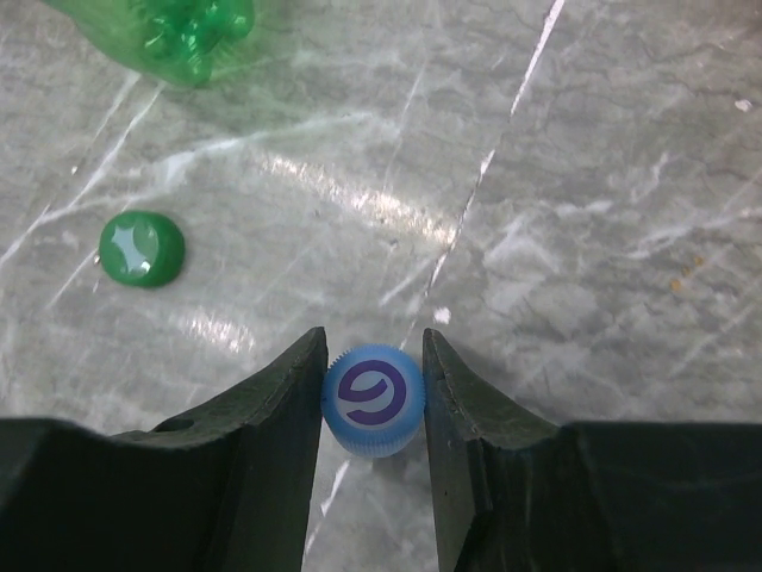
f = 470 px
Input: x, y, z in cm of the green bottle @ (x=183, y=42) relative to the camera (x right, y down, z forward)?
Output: [-7.2, -8.4, 16.2]
